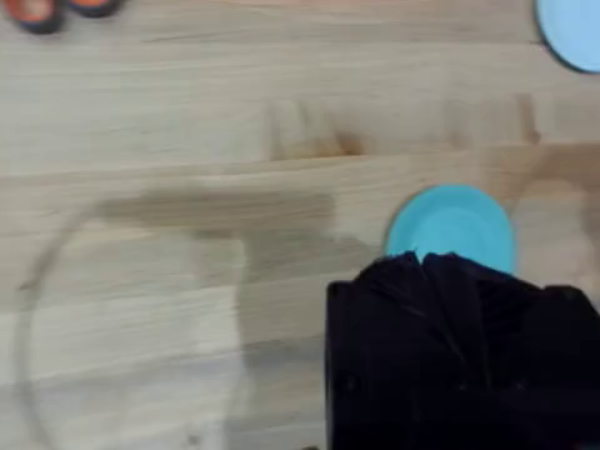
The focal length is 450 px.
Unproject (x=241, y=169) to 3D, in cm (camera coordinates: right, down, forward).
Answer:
(-4.4, -4.2, 34.9)

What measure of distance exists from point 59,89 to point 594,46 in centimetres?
44.6

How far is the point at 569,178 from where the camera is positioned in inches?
15.77

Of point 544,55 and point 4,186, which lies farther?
point 544,55

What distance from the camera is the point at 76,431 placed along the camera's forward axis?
1.060 feet

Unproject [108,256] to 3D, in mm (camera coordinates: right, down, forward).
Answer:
(-137, 23, 331)

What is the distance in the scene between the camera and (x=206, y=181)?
34.4cm

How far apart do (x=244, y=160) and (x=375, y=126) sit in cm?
11.0

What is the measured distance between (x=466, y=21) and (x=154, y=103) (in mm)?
268

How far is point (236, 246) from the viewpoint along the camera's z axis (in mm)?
347

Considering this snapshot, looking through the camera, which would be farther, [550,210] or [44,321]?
[550,210]

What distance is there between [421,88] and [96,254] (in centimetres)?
28.5

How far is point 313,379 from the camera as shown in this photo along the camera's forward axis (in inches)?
13.98

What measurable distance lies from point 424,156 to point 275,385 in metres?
0.219

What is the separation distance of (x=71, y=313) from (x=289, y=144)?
0.199 meters

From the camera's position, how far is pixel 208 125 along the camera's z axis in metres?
0.346

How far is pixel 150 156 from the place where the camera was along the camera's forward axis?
33.8cm

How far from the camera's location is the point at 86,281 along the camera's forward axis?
1.074 feet

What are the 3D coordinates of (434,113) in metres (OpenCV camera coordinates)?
(0.113, -0.094, 0.379)

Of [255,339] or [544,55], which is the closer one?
[255,339]

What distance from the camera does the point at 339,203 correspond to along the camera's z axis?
362 mm
